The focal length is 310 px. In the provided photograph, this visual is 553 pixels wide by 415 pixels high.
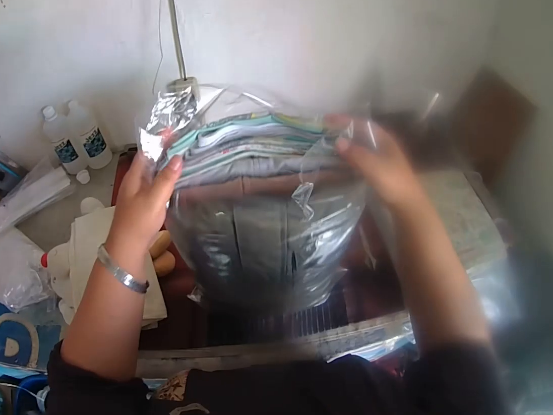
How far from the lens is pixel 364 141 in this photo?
32.5 cm

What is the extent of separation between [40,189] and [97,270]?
674 mm

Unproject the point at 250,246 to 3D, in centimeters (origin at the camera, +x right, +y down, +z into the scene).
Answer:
(-2.8, 4.2, 33.4)

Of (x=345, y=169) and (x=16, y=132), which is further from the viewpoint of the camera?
(x=16, y=132)

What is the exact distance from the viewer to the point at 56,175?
0.766 meters

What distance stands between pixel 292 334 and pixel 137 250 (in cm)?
37.4

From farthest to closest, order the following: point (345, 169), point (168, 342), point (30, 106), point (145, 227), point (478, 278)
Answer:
point (30, 106)
point (168, 342)
point (478, 278)
point (345, 169)
point (145, 227)

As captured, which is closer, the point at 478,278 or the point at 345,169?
the point at 345,169

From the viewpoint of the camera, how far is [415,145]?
34.43 inches

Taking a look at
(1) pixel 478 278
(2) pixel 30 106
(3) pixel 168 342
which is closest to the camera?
(1) pixel 478 278

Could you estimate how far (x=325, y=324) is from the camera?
1.861 ft

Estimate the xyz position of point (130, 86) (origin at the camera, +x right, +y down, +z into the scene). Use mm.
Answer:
(-373, -316, 695)

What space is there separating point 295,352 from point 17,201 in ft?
2.841

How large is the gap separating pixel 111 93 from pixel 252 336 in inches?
26.66

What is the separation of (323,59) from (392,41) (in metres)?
0.238

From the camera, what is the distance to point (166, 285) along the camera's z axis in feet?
2.006

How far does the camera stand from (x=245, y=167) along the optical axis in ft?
1.157

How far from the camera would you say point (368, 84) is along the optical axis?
2.709 ft

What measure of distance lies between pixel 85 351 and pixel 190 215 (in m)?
0.192

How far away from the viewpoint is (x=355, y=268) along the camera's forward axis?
64.0cm

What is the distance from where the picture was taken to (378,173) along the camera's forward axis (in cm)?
31.3

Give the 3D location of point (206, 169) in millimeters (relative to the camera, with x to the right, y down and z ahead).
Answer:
(-80, -43, 346)

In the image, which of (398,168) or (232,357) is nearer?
(398,168)
